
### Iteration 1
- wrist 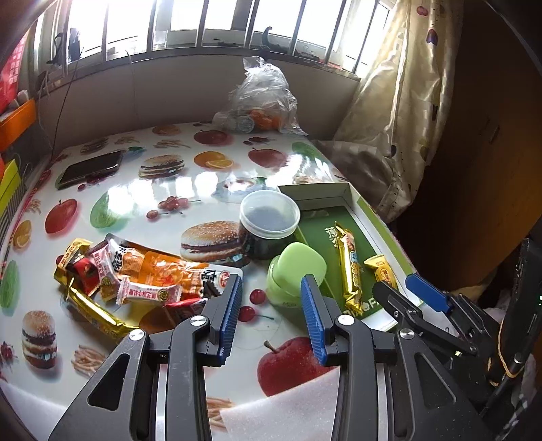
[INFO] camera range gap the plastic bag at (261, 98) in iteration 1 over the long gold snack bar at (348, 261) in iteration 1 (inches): 6.7

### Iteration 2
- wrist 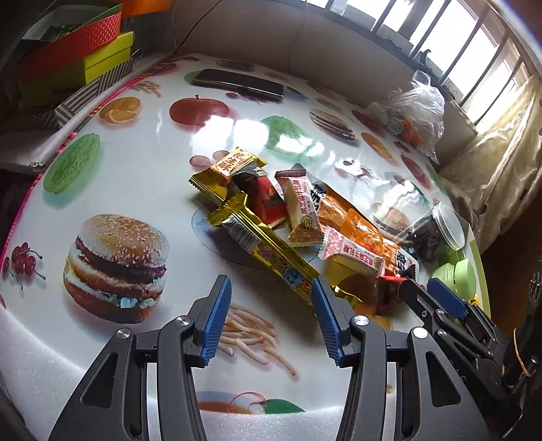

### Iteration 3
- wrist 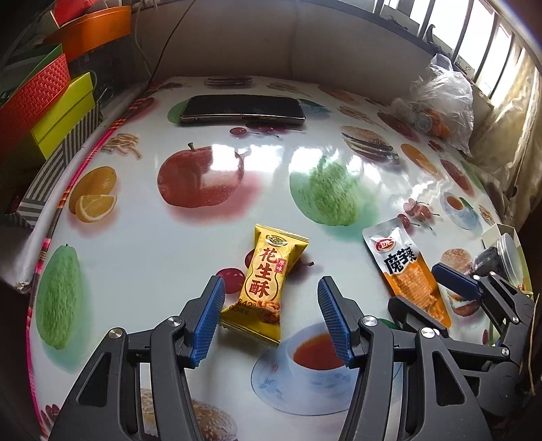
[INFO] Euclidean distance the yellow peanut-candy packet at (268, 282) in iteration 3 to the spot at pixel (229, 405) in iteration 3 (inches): 3.2
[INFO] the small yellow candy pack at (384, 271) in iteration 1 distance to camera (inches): 10.0
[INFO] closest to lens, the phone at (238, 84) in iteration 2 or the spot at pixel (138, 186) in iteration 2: spot at pixel (138, 186) in iteration 2
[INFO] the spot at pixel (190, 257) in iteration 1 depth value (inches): 9.6
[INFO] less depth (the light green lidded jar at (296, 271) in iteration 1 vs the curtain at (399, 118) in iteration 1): light green lidded jar
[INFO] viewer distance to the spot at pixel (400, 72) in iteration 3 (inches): 12.9
